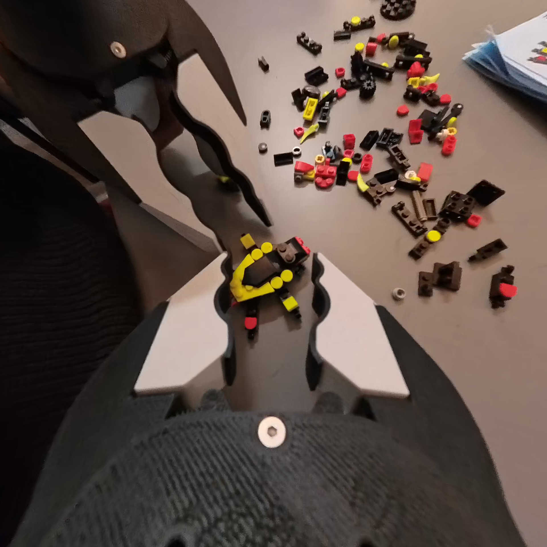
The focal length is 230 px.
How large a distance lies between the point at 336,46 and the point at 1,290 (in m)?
0.326

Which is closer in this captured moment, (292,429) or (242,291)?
(292,429)

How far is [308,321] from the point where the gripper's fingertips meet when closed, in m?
0.055

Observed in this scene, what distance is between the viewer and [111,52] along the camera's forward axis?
103mm

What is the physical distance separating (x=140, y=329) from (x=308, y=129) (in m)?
0.201

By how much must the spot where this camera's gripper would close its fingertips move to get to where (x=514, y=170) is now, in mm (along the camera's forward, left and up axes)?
(17, -178, 62)

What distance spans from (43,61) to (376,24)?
0.279 metres

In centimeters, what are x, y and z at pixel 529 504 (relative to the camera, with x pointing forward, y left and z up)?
(12.3, -13.7, -12.4)

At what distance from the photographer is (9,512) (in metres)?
0.100

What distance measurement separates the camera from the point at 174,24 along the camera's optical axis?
0.376 feet

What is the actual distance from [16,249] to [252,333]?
0.157m

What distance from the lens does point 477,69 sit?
19.4 centimetres

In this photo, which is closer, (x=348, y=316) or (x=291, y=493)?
(x=291, y=493)

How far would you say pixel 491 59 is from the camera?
0.186 m

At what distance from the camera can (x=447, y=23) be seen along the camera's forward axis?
0.212 m

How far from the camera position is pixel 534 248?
0.155 metres

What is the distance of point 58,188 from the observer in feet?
0.610

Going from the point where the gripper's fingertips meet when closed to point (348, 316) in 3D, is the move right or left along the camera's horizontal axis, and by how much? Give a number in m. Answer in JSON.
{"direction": "right", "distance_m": 0.028}

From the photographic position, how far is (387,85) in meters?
0.203

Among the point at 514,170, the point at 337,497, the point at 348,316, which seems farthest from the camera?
the point at 514,170

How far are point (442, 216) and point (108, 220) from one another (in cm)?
26.7

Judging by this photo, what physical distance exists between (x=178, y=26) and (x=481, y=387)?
0.261 meters

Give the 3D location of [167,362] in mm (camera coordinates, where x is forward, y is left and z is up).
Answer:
(68, 32, -26)

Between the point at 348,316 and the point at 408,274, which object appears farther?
the point at 408,274

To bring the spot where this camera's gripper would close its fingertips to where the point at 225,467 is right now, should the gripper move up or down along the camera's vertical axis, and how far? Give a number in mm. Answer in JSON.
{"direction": "down", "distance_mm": 52}

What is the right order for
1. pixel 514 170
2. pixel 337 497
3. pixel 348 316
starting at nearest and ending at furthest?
pixel 337 497 → pixel 348 316 → pixel 514 170

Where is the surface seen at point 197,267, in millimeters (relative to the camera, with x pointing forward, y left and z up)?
(181, 60, 5)
